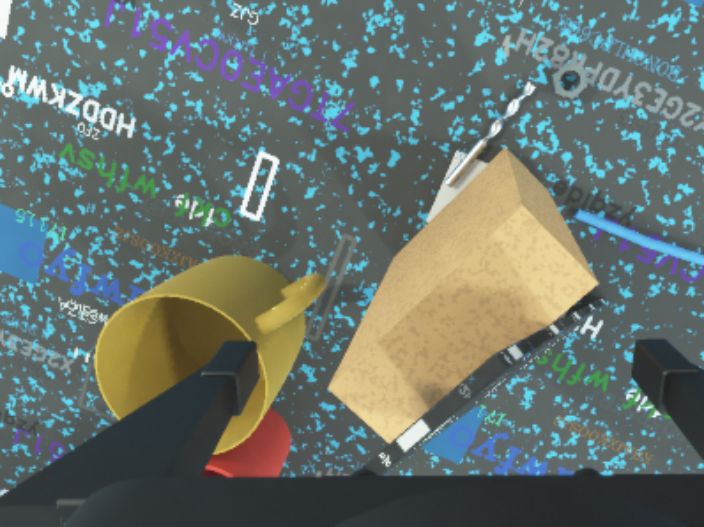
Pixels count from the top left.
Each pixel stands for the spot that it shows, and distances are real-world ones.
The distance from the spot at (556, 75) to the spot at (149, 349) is 0.28 m.
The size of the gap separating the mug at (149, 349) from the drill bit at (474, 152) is 0.09 m.
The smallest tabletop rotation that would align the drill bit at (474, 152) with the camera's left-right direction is 52°.
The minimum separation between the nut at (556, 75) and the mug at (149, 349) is 0.16 m.
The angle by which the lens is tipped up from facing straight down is 20°.
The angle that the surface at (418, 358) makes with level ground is 0°.
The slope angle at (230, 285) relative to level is 88°.
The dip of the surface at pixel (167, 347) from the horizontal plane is 86°.
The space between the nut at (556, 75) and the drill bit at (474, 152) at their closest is 0.01 m.
